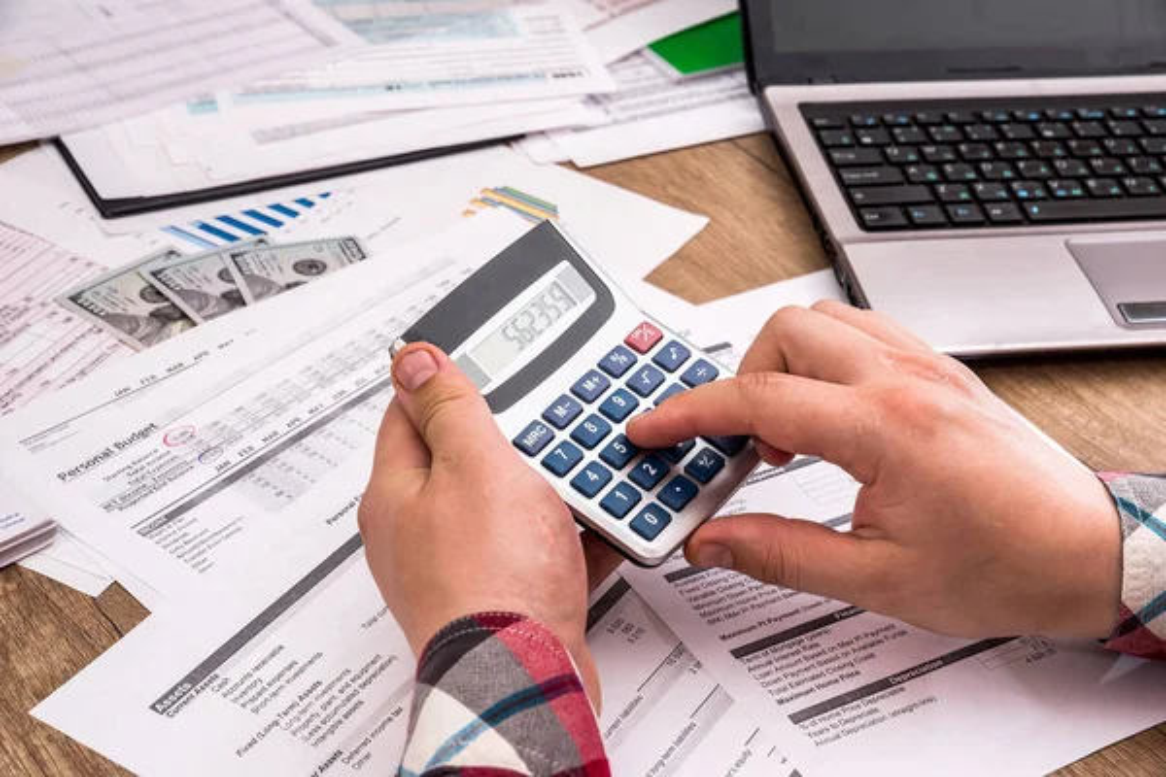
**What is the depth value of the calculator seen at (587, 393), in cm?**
73.8 cm

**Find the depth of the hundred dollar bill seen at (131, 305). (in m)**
0.850 m

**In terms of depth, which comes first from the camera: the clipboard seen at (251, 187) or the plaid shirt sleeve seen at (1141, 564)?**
The plaid shirt sleeve

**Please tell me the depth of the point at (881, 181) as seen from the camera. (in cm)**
90.9 cm

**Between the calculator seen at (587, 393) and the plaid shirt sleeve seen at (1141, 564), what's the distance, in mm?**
229 mm

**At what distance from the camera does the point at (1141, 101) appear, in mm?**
977 mm

